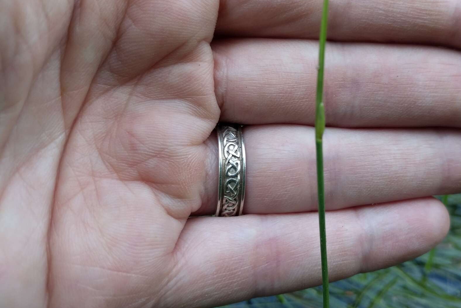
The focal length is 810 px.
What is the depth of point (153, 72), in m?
0.169
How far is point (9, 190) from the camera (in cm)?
15.4
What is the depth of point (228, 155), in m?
0.177
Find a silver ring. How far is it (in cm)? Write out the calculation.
Location: (231, 170)
Edge pixels: (231, 124), (231, 216)
Apparent span = 216 − 124 = 92 px
Physical span ≈ 2.0 cm
Depth = focal length × physical span ÷ apparent span = 810 × 2.0 ÷ 92 = 17.6 cm
